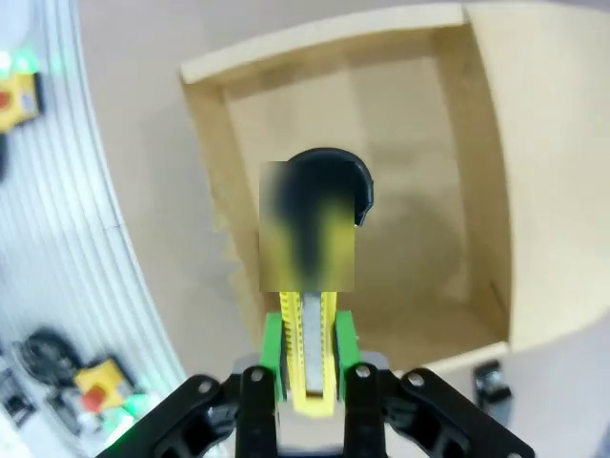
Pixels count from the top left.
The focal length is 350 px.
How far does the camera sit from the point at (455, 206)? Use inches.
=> About 10.9 inches from the camera.
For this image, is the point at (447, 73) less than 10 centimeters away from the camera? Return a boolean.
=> false
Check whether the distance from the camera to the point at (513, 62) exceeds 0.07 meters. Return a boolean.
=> true
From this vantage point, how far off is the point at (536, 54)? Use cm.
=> Looks like 16.1 centimeters.
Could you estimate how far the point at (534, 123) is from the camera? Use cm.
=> Its depth is about 17.4 centimeters.
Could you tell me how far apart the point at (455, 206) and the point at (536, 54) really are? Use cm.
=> About 14.6 centimeters.
